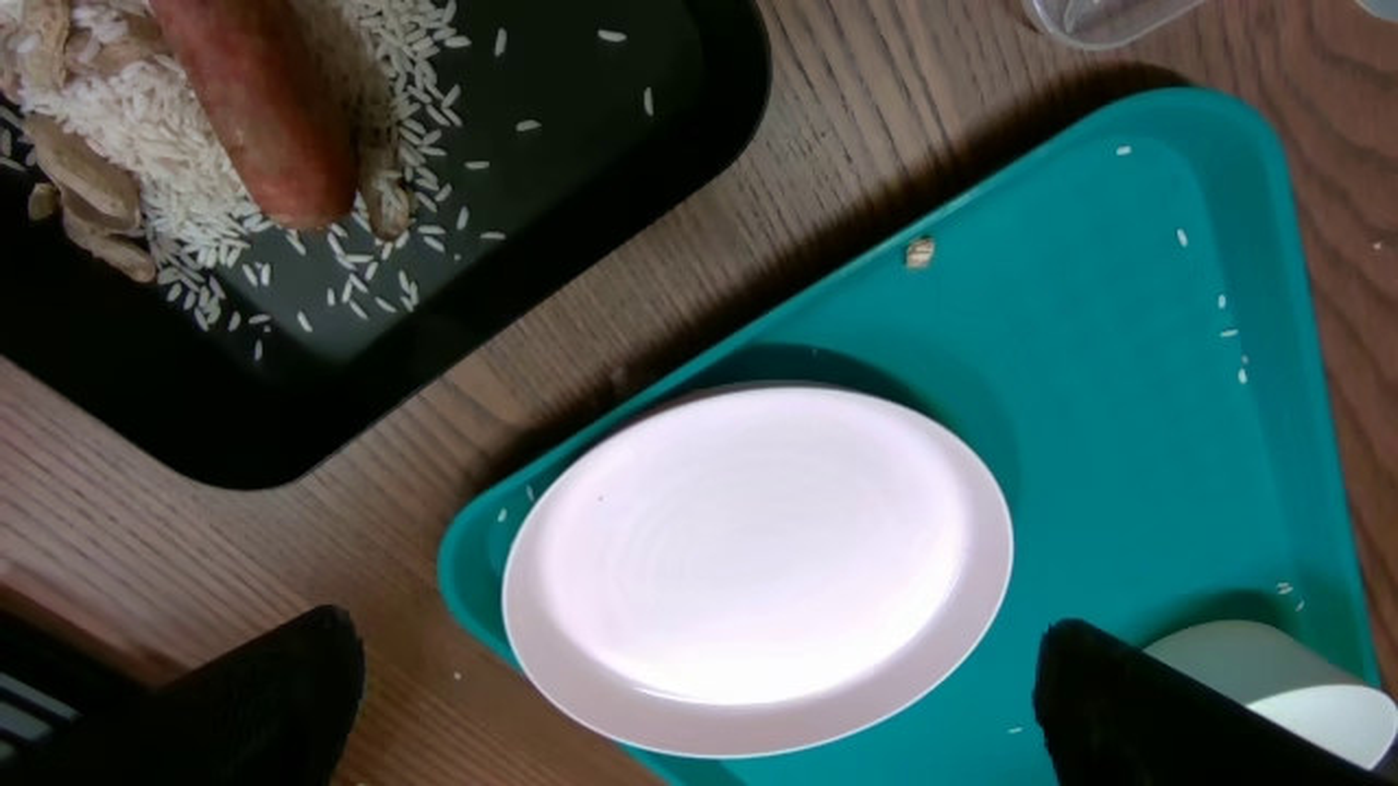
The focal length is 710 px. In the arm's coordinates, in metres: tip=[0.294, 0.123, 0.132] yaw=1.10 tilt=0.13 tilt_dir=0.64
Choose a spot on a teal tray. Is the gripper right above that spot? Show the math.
Teal tray: at (1051, 341)
Where the gripper would land: (644, 278)
Error right in the image ≈ 0.137 m
Error up in the image ≈ -0.025 m
Image right, in the arm's axes = (cos(yaw), sin(yaw)) = (cos(1.10), sin(1.10)) = (0.454, 0.891)
Image up, in the arm's axes = (-sin(yaw), cos(yaw)) = (-0.891, 0.454)
Move = error right × image right + error up × image up = 0.137 × (0.454, 0.891) + (-0.025) × (-0.891, 0.454) = (0.084, 0.111) m
New position = tip + move = (0.294, 0.123) + (0.084, 0.111) = (0.378, 0.234) m
Length of the move = √(0.084² + 0.111²) = 0.139 m
Lined up (within 0.02 m)? 0.139 ≥ 0.02, so no
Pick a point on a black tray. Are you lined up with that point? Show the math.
Black tray: at (234, 418)
Where the gripper would land: (644, 278)
Error right in the image ≈ -0.122 m
Error up in the image ≈ -0.032 m
Image right, in the arm's axes = (cos(yaw), sin(yaw)) = (cos(1.10), sin(1.10)) = (0.454, 0.891)
Image up, in the arm's axes = (-sin(yaw), cos(yaw)) = (-0.891, 0.454)
Move = error right × image right + error up × image up = -0.122 × (0.454, 0.891) + (-0.032) × (-0.891, 0.454) = (-0.027, -0.123) m
New position = tip + move = (0.294, 0.123) + (-0.027, -0.123) = (0.267, 0.000) m
Length of the move = √((-0.027)² + (-0.123)²) = 0.126 m
Lined up (within 0.02 m)? 0.126 ≥ 0.02, so no
